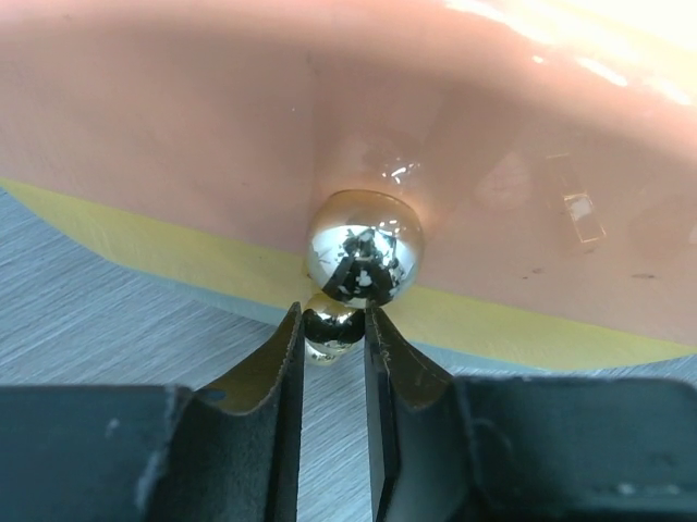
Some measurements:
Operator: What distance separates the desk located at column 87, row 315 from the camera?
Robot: 27.3cm
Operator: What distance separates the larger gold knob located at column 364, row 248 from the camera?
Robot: 9.9cm
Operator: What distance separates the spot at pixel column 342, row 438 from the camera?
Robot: 26.4cm
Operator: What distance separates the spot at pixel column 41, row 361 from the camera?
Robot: 26.3cm
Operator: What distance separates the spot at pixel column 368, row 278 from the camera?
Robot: 10.5cm
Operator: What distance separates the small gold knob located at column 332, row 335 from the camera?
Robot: 12.7cm
